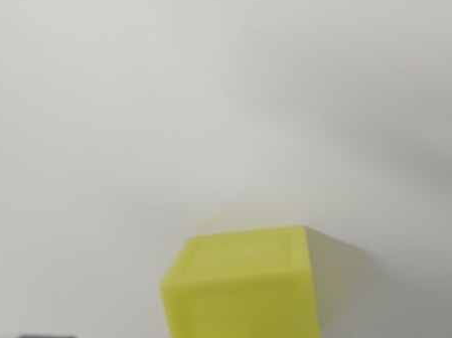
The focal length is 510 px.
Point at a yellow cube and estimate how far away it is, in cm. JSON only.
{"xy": [238, 289], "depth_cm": 17.9}
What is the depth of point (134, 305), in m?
0.236
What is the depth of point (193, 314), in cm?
18.1
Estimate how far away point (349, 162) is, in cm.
21.9
